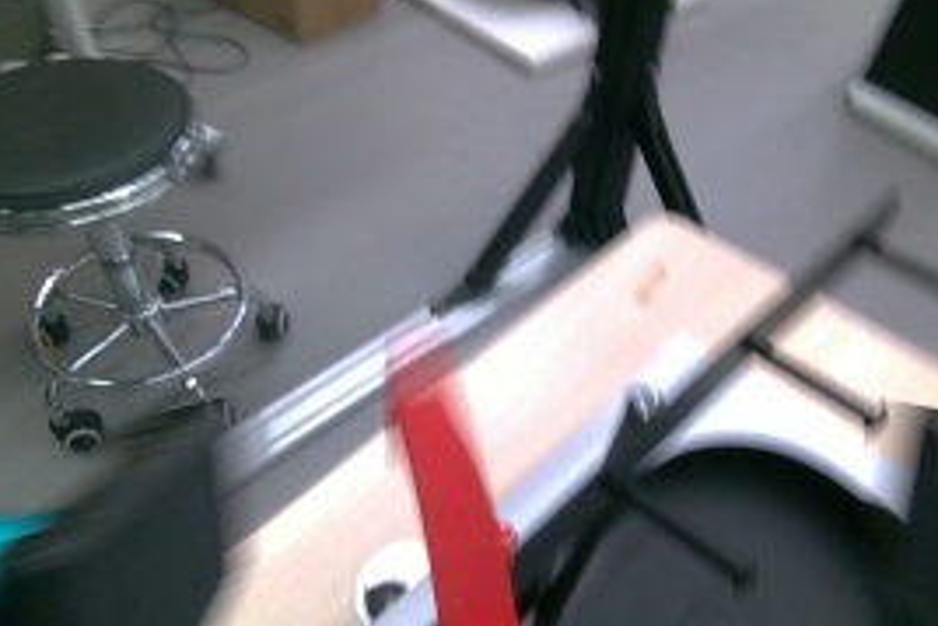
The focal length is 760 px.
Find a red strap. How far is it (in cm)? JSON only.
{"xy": [470, 543], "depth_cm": 16.0}
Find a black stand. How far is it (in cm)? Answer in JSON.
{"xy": [621, 131], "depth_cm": 122.7}
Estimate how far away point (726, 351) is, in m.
0.22
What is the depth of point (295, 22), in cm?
185.0
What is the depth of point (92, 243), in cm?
101.5
